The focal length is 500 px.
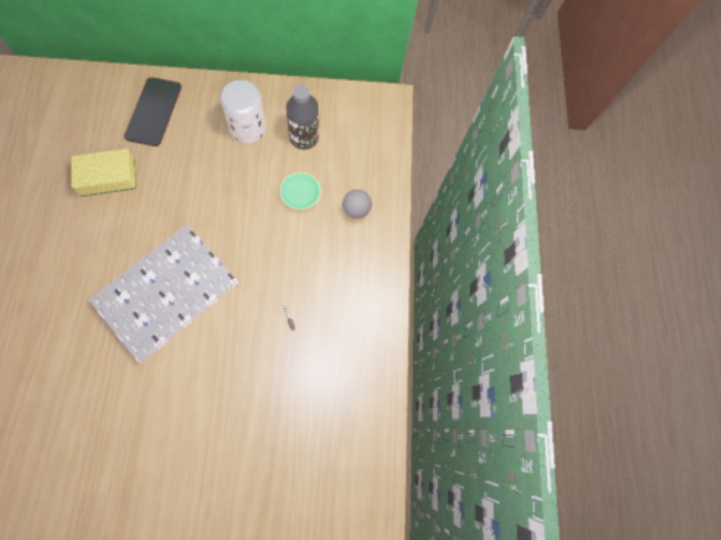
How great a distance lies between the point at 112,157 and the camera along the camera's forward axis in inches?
36.82

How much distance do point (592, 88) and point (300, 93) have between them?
1.549 metres

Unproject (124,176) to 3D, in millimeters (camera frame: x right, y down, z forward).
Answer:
(-445, -176, 925)

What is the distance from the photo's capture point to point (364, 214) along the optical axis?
37.26 inches

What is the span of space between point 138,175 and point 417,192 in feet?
4.147

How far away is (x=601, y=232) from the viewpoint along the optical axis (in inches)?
80.49

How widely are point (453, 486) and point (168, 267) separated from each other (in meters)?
0.802

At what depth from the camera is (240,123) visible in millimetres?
940

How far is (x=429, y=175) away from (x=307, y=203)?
1185 mm

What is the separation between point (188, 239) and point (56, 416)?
0.368 meters

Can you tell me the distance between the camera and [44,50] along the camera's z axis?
1377 mm

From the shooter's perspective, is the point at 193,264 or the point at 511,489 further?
the point at 193,264

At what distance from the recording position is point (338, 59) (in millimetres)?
1373

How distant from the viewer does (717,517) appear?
1.760 m

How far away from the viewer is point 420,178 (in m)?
2.059

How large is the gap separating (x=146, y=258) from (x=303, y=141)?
1.220ft

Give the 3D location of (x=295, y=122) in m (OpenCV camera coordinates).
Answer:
(-0.121, -0.275, 0.925)

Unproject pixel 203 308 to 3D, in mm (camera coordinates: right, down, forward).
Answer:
(-283, 69, 897)

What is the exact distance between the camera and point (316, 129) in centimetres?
97.1
